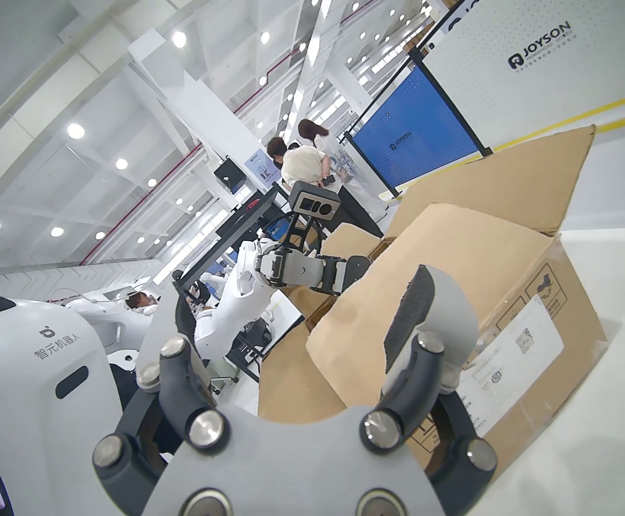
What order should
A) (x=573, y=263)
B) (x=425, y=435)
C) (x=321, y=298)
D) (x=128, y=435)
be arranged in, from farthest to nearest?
(x=321, y=298)
(x=573, y=263)
(x=425, y=435)
(x=128, y=435)

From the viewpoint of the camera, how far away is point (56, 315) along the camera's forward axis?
13.75 inches

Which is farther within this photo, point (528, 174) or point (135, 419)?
point (528, 174)

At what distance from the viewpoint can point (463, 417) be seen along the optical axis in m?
0.07

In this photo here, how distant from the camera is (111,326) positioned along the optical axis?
47.3 cm

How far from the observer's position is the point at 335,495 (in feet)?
0.15

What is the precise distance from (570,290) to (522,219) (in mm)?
77

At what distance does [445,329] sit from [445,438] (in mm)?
34

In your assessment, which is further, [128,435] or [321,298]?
[321,298]

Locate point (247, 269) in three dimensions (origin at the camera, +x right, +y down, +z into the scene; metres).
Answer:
(-0.106, 0.026, 0.391)

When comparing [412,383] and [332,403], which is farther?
[332,403]

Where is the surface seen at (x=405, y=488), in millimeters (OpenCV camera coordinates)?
(19, 47, 46)

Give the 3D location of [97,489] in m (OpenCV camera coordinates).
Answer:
(-0.280, 0.304, 0.270)

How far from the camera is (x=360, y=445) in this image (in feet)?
0.17

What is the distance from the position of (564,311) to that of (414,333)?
23.9 centimetres

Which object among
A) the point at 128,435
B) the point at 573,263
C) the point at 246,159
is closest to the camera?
the point at 128,435

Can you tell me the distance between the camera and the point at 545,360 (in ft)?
0.68

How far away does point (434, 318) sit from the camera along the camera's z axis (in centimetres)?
7.7

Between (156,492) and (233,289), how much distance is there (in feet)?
1.35

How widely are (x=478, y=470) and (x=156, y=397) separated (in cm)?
9.4

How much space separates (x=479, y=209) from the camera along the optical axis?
28.6 centimetres

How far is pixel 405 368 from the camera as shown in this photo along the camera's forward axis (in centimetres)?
6.8
